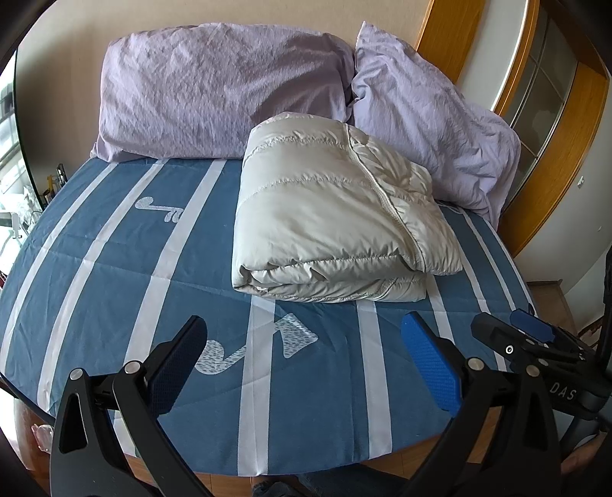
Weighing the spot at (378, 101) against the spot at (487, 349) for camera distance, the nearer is the spot at (487, 349).
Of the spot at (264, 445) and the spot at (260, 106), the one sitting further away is the spot at (260, 106).
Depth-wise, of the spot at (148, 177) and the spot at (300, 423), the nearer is the spot at (300, 423).
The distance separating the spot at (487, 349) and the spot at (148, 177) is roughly 697 millimeters.
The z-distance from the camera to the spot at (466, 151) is 481 millimeters.
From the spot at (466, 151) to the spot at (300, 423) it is 682 millimeters.
